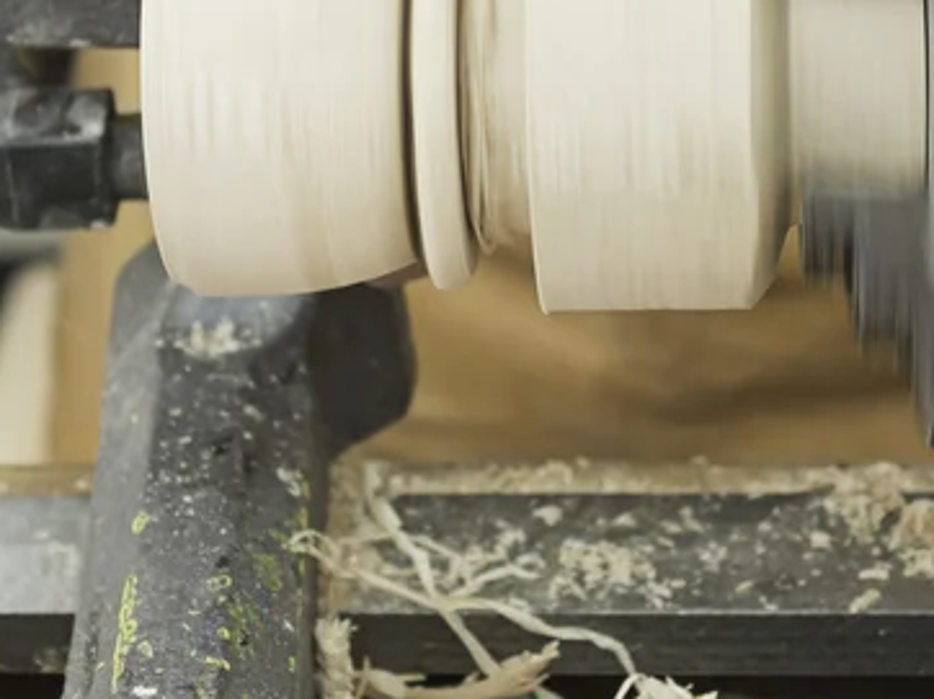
The distance between the lens and the pale wood cylinder near (514, 73) is 29.0 inches.
